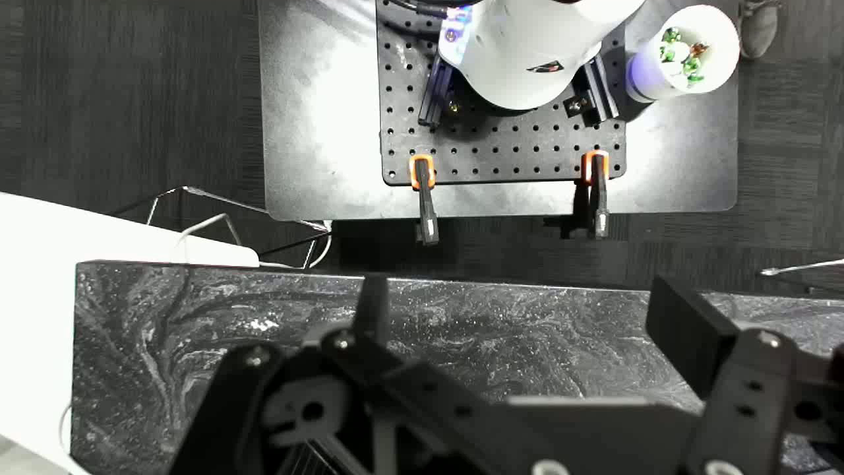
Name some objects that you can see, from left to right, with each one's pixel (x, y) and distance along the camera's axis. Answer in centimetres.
1. black perforated metal plate: [481, 142]; 58.8 cm
2. white cylindrical container: [647, 82]; 55.6 cm

